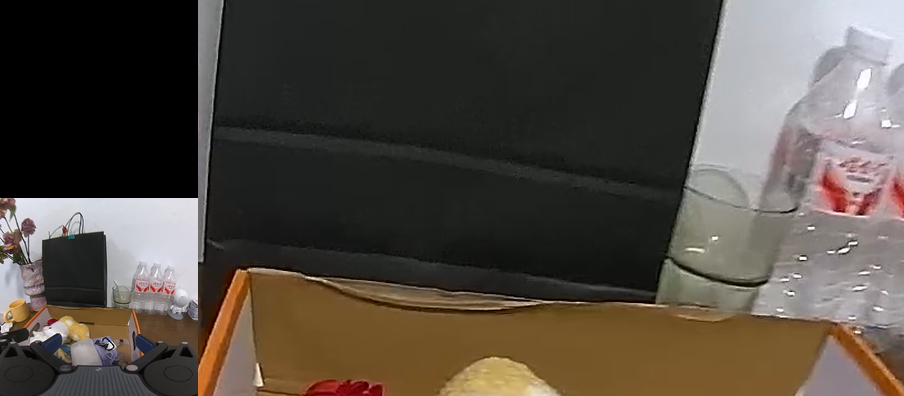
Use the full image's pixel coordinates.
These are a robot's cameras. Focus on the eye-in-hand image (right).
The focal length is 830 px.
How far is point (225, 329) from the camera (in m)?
0.340
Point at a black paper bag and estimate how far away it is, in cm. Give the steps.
Pixel: (472, 31)
Edges: (220, 29), (705, 96)
Span in the image = √((705 − 220)² + (96 − 29)²) = 490 px
True span ≈ 25.0 cm
Depth = focal length × true span ÷ span in the image = 830 × 25.0 ÷ 490 = 42.3 cm
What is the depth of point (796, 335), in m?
0.433
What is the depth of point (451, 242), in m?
0.449
